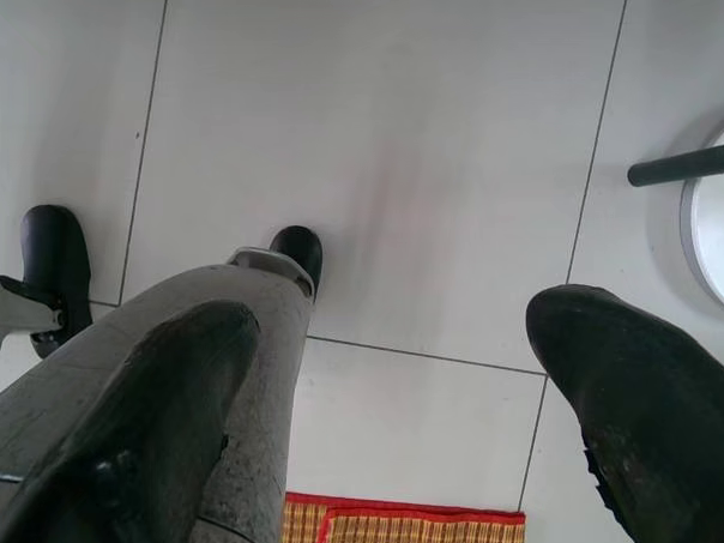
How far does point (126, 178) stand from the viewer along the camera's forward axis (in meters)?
0.574

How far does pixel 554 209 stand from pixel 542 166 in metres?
0.056

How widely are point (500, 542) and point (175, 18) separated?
0.764m

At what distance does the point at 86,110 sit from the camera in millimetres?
558

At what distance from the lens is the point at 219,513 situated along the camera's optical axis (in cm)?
9.4

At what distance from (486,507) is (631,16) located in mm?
649

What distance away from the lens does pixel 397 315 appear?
24.23 inches

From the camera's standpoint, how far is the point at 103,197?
1.891ft

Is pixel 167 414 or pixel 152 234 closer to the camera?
pixel 167 414

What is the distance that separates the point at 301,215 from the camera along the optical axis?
0.590m

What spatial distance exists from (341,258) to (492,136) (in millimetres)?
235

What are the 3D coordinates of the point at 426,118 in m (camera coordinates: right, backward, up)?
(0.077, -0.579, 0.183)

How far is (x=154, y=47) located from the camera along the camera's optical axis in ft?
1.814

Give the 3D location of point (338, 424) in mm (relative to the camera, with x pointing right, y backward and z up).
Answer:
(-30, -623, -196)

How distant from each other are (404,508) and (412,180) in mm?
435

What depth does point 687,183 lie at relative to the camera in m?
0.606

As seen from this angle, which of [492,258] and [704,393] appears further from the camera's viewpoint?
[492,258]

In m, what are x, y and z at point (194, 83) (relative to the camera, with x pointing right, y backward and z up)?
(-0.195, -0.560, 0.219)

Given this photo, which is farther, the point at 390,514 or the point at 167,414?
the point at 390,514

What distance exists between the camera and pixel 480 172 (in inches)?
23.37

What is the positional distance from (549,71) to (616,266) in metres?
0.256
